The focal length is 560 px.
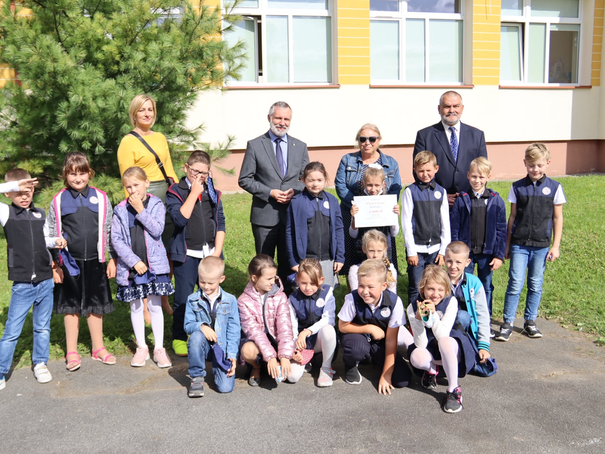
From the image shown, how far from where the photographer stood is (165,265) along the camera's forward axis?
4.56 meters

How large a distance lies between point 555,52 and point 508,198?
35.2ft

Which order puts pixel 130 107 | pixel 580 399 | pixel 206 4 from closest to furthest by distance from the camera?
pixel 580 399 < pixel 130 107 < pixel 206 4

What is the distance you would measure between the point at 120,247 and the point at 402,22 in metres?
10.2

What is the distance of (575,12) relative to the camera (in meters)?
13.9

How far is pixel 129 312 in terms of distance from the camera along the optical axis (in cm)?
576

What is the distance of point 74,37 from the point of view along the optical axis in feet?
21.6

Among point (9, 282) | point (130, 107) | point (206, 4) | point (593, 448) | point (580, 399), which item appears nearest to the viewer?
point (593, 448)

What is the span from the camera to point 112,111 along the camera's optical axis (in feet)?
21.2

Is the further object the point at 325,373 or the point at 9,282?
the point at 9,282

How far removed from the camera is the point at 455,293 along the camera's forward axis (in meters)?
4.40

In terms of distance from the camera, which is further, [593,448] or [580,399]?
[580,399]

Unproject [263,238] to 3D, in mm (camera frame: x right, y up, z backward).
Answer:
(-356, -106, -5082)

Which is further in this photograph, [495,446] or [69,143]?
[69,143]

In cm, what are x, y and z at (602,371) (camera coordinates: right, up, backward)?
(233, -112, -437)

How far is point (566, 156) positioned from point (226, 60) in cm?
1000

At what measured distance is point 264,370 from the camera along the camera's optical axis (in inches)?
168

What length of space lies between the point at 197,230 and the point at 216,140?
7032mm

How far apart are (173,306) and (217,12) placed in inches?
163

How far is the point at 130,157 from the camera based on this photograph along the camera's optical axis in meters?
4.85

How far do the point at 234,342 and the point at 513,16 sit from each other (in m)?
12.5

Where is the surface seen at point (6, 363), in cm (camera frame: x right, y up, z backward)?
(-220, -101, -406)

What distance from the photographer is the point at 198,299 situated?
4129 mm
